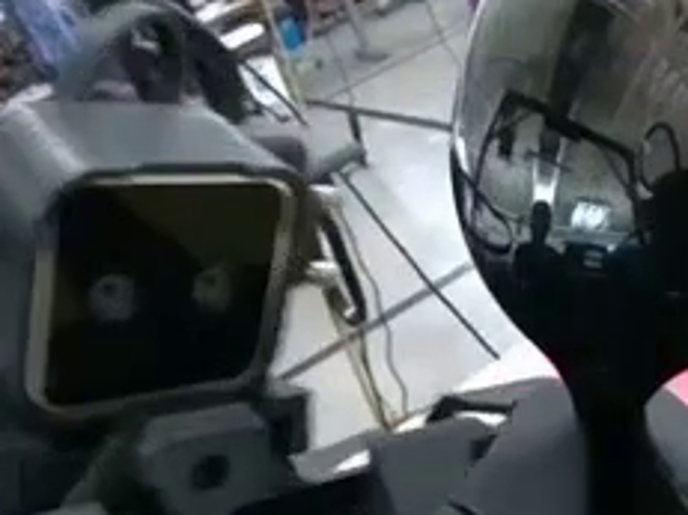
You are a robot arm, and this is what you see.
1. What's nearer the camera in this picture, the spoon at (668, 52) or the point at (117, 296)? Use a full sentence.
Measured from the camera, the closer of the spoon at (668, 52) and the point at (117, 296) is the spoon at (668, 52).
2. What's nearer the camera in this picture, the point at (406, 218) or the point at (543, 251)? Use a full sentence.
Measured from the camera, the closer of the point at (406, 218) and the point at (543, 251) is the point at (543, 251).
3. What's nearer the camera in this picture, the point at (615, 174) or the point at (215, 325)? Use a full sentence.
Measured from the camera, the closer of the point at (615, 174) and the point at (215, 325) is the point at (615, 174).
